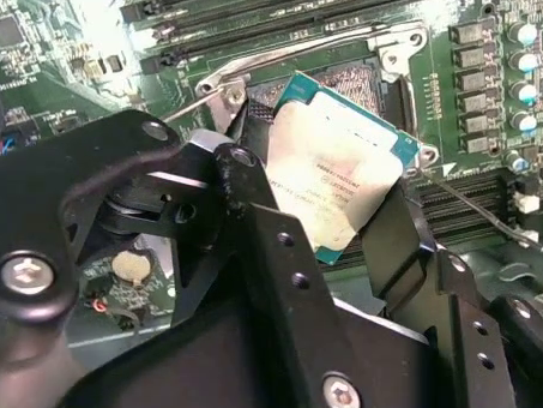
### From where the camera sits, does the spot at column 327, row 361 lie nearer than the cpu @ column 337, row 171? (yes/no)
Yes

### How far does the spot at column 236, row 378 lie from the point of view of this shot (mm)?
Around 68 mm

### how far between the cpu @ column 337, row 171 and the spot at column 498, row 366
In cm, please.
Around 7.5 cm

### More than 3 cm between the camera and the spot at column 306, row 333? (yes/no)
Yes

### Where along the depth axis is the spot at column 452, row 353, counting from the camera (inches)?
Around 3.4 in

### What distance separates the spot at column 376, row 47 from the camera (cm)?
Around 20.1 cm

